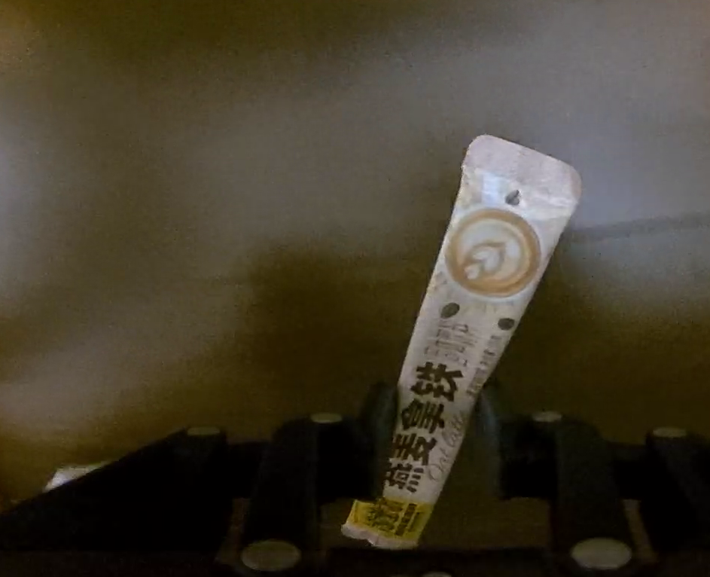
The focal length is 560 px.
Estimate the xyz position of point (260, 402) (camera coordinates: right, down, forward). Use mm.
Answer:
(-47, 55, 266)

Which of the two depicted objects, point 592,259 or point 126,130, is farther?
point 126,130

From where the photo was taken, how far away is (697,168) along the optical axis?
0.200 meters

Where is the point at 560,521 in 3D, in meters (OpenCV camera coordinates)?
(0.025, 0.031, 0.064)

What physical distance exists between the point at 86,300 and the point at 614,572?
288 millimetres

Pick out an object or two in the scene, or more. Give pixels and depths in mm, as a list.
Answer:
- coffee stick sachet (481, 308): 121 mm

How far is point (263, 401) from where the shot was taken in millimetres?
265

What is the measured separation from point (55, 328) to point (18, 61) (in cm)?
15.4

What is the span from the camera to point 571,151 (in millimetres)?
212

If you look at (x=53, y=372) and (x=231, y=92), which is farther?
(x=53, y=372)

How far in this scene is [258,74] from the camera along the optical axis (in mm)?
236

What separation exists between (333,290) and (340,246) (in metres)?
0.019

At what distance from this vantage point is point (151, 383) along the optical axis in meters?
0.279

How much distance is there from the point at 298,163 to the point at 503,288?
14.4 cm

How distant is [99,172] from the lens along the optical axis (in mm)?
263

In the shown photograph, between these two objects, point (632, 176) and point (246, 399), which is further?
point (246, 399)

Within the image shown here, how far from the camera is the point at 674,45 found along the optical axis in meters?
0.192

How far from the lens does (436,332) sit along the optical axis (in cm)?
12.7
